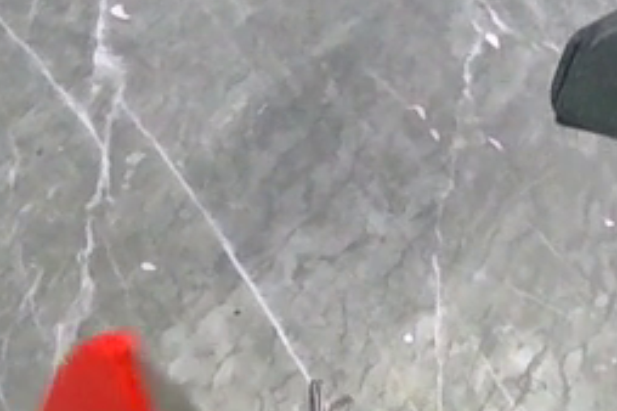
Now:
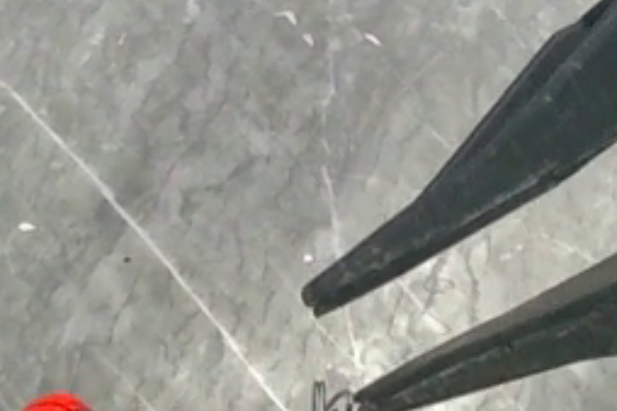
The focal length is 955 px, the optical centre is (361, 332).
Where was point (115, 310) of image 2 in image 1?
[219, 358]
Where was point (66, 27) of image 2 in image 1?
[213, 91]
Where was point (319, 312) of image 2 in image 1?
moved
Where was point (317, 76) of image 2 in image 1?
[438, 170]
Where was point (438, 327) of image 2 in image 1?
out of view
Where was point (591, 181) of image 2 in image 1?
out of view
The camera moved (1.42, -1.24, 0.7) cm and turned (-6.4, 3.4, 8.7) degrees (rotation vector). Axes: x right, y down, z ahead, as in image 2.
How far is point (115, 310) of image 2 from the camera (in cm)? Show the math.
Same point in image 1: (219, 358)
Lens distortion: small
Without the rotation = (219, 358) rotated by (6.4, -3.4, -8.7) degrees = (158, 277)
Shift in x = 158 - 115 = 43 px
Pixels from centre = 158 - 361 = -203 px
Depth = (focal length · move right - pixels from centre · move ahead) / shift = (955 · 1.42 - (-203) · 0.7) / 43 = (1356.1 - (-142.1)) / 43 = 1498.2 / 43 = 34.8 cm
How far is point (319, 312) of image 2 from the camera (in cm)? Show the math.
Same point in image 1: it moved, so can't triangulate
Estimated depth ≈ 16.4 cm
